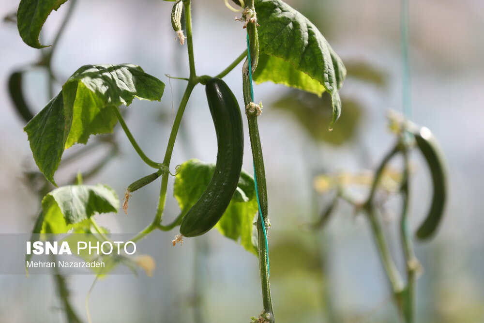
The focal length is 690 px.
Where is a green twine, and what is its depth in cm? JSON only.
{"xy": [254, 165], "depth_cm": 66.0}
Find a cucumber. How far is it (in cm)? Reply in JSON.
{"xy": [223, 162], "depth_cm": 66.6}
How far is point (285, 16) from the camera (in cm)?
71.1
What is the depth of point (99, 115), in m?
0.813
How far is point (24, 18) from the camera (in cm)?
67.6
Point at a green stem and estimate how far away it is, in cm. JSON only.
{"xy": [263, 208], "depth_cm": 66.3}
